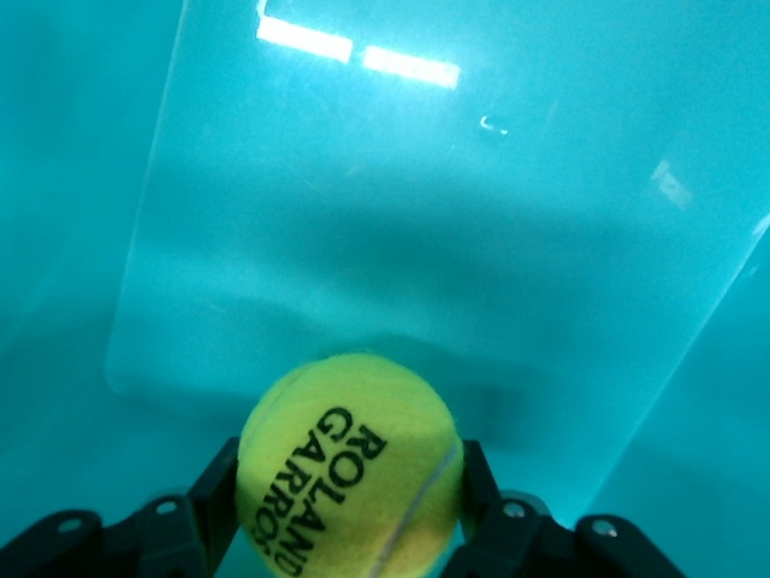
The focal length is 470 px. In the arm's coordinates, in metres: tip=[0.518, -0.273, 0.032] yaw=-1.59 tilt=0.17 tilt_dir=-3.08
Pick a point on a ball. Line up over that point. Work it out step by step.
Ball: pixel (349, 465)
Where the gripper would land: (360, 414)
Gap right in the image ≈ 0.000 m
Gap up in the image ≈ 0.027 m, ignoring height (the point only appears below the landing spot because of the viewpoint)
Image right, in the arm's axes = (cos(yaw), sin(yaw)) = (cos(-1.59), sin(-1.59)) = (-0.019, -1.000)
Image up, in the arm's axes = (-sin(yaw), cos(yaw)) = (1.000, -0.019)
Move = gap right × image right + gap up × image up = 0.000 × (-0.019, -1.000) + 0.027 × (1.000, -0.019) = (0.027, -0.001) m
Target = tip + move = (0.518, -0.273) + (0.027, -0.001) = (0.545, -0.274) m
Length of the move = √(0.027² + (-0.001)²) = 0.027 m
Lined up before the move (within 0.02 m)? 0.027 ≥ 0.02, so no
